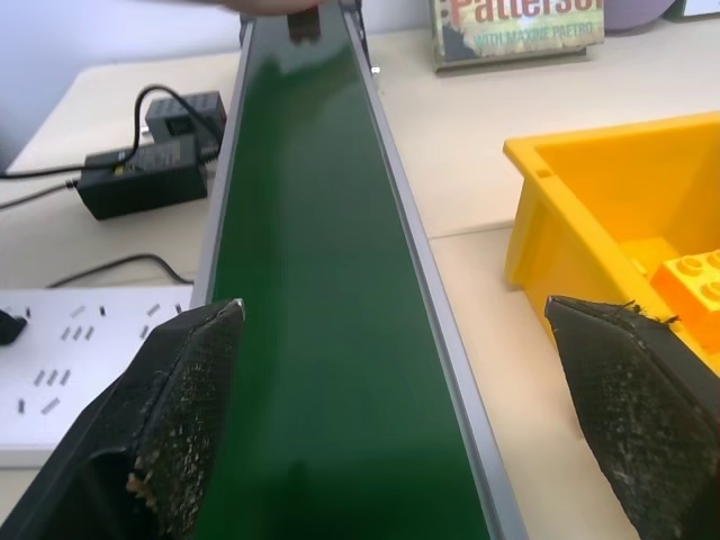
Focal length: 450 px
<question>what depth is the power strip at (68, 359) at</question>
<answer>217 mm.</answer>
<question>Farther one, the spot at (234, 107) or the spot at (218, 110)?</question>
<answer>The spot at (218, 110).</answer>
<question>I'd like the distance from the camera to the spot at (711, 114).</question>
<answer>223 mm.</answer>
